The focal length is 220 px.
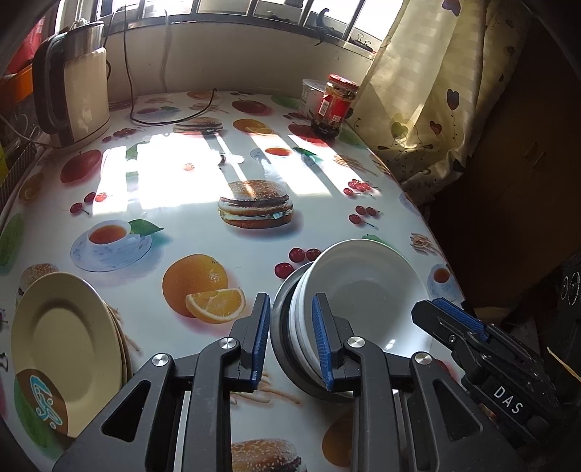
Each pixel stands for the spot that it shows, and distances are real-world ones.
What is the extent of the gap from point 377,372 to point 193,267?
0.19m

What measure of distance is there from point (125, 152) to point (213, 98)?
277 millimetres

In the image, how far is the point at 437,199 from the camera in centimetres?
83.4

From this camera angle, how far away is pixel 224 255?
221 millimetres

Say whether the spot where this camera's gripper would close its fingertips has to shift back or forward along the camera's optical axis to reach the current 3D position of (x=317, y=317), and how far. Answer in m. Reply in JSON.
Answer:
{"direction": "back", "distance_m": 0.032}

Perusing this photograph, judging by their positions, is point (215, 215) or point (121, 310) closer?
point (121, 310)

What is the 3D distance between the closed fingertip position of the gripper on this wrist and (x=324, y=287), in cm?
2.9

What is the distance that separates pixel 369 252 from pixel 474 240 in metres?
0.94

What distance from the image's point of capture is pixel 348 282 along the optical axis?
15.4cm

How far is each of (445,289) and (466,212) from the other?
723 mm

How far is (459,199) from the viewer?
0.75m

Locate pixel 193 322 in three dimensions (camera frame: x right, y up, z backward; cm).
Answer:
(-8.4, -7.0, -17.5)

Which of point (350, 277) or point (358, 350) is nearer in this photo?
point (358, 350)

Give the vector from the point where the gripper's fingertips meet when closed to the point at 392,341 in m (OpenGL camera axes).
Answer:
(0.078, -0.039, -0.011)

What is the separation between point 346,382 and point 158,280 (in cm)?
18.9

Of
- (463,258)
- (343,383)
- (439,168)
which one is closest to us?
(343,383)

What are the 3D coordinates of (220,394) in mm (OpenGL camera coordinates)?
(-20, -45, -53)

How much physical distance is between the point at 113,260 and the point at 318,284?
203mm

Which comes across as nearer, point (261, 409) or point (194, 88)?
point (261, 409)

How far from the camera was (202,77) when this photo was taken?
0.43 m

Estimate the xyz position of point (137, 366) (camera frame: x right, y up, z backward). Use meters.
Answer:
(-0.130, -0.105, -0.136)

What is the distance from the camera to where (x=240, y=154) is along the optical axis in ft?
1.06

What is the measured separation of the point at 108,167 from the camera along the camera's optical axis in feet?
0.77

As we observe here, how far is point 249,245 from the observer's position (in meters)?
0.24

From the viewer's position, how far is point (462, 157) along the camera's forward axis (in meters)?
0.46

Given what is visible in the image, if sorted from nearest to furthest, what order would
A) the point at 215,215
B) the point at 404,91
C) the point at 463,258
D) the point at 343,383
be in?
the point at 343,383
the point at 215,215
the point at 404,91
the point at 463,258

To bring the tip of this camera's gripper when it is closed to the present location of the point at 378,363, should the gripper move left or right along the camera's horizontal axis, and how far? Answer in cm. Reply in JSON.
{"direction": "right", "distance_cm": 3.1}
